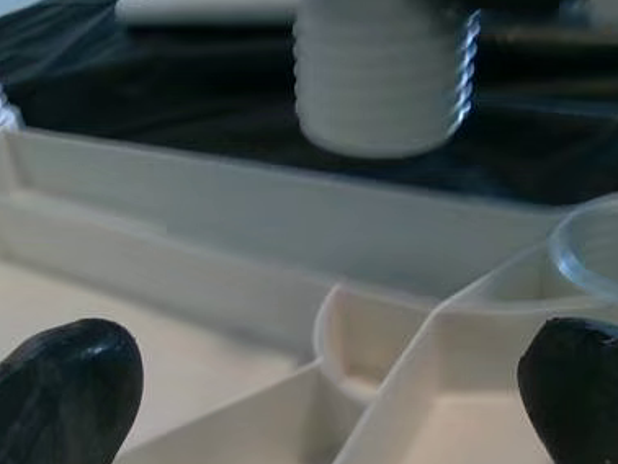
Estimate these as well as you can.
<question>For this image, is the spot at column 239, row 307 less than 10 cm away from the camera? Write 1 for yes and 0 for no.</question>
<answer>0</answer>
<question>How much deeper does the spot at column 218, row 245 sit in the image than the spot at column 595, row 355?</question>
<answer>18.5 cm.</answer>
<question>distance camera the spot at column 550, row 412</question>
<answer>9.5 cm.</answer>
